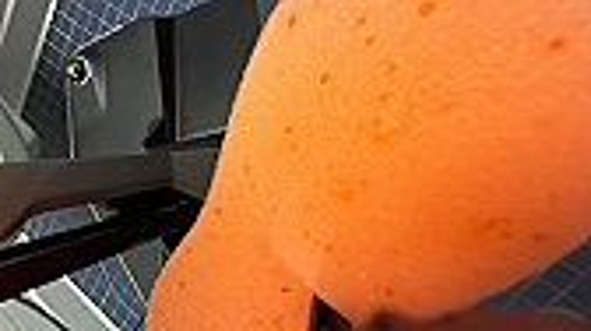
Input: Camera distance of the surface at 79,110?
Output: Somewhere near 576 mm.
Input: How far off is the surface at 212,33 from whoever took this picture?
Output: Somewhere near 519 mm.
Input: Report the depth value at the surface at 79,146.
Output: Estimated at 574 mm.
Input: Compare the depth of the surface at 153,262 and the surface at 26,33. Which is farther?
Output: The surface at 26,33, by depth.
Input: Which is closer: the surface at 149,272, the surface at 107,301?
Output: The surface at 149,272, it seems.
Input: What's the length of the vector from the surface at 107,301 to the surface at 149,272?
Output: Around 559 mm, point to point.
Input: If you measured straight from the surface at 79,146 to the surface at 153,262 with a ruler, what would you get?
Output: Close to 270 mm.
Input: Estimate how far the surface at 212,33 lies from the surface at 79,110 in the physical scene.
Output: Somewhere around 298 mm.
